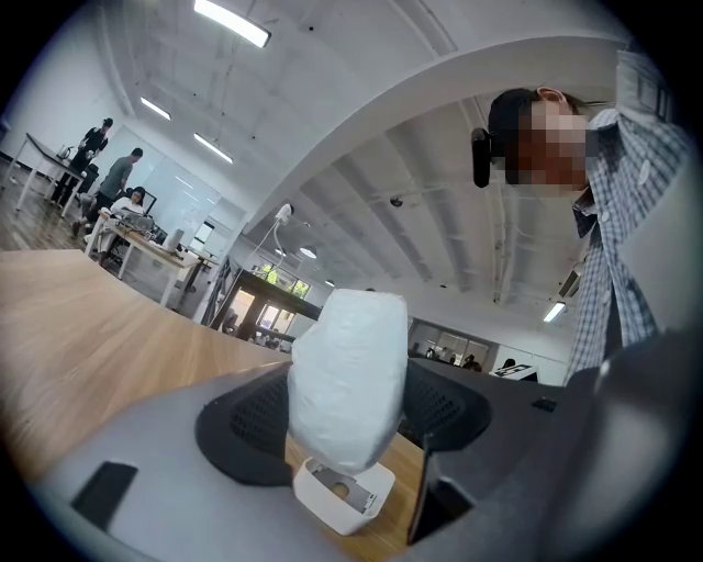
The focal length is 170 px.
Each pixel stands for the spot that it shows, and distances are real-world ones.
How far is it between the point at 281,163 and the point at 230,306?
4237mm

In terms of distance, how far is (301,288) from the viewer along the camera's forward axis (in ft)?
20.571

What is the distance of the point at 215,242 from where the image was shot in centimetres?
447.0

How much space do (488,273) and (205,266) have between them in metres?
7.720

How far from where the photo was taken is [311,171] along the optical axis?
1496 mm

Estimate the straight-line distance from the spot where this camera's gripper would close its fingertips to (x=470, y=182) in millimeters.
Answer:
2809

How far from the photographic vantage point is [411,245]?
4.485 metres

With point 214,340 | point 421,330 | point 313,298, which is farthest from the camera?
point 313,298

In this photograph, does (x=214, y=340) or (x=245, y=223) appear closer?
(x=214, y=340)

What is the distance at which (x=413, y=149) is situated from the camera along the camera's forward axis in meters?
1.972

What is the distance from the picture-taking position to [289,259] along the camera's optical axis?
6.227 meters

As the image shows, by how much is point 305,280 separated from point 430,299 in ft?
15.244

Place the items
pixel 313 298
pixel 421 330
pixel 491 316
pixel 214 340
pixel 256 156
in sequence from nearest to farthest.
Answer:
1. pixel 214 340
2. pixel 256 156
3. pixel 491 316
4. pixel 421 330
5. pixel 313 298

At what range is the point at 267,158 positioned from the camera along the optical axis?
338.7 centimetres

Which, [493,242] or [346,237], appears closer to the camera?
[493,242]

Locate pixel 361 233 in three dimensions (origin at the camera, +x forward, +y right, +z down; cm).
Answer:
(501.0, 37.7, -151.4)

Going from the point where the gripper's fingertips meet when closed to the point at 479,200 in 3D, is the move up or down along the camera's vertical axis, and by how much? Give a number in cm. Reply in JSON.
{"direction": "up", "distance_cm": 135.3}

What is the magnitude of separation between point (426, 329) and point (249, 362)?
6.112 metres

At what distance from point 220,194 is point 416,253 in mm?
5834

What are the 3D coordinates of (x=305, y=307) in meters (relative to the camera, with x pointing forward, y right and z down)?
(0.940, -0.255, 0.152)

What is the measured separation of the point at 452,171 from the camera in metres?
1.975

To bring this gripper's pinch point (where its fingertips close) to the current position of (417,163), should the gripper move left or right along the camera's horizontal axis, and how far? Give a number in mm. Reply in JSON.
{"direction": "right", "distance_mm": 1053}

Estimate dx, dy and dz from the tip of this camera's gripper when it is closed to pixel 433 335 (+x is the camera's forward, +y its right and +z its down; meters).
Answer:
(5.243, 2.948, 1.846)

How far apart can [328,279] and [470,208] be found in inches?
204.14

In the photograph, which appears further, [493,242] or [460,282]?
[460,282]

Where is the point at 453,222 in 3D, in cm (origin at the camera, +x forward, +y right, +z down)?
(286.9, 204.6, -118.4)

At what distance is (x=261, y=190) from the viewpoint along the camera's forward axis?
4.317m
